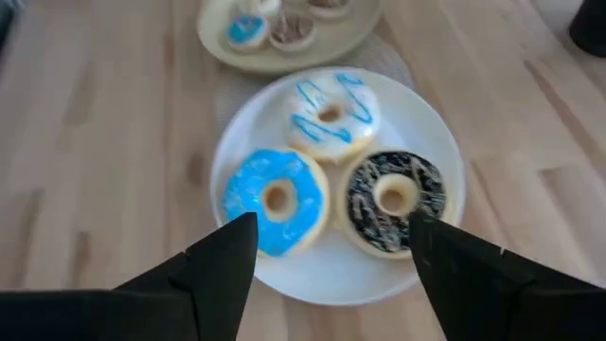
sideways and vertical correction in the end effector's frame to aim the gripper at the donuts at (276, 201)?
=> Left 3.3 centimetres, down 4.1 centimetres.
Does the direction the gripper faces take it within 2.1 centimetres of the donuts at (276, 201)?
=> no
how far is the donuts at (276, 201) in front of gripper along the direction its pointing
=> Roughly 10.3 centimetres.
